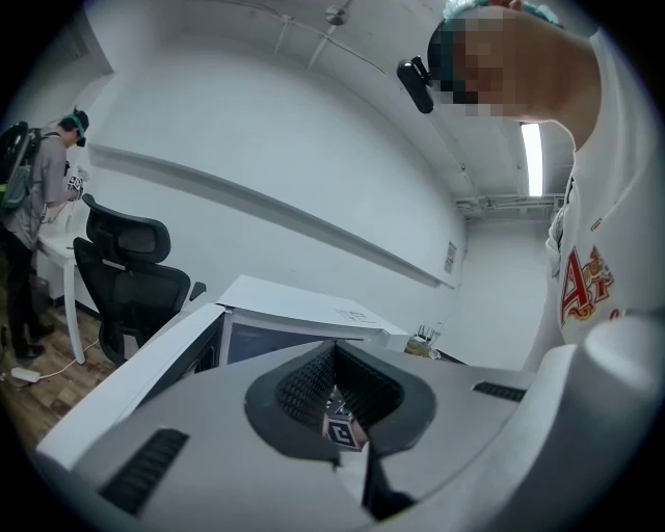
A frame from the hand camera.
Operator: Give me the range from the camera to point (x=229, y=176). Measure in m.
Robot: approximately 0.912 m
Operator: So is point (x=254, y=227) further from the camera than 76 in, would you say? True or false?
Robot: false
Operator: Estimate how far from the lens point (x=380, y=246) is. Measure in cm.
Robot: approximately 162.5 cm
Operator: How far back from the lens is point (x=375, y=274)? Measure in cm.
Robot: approximately 185.4 cm
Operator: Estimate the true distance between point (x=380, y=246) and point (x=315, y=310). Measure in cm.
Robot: approximately 141.7 cm
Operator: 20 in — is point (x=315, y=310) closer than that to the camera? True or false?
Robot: true
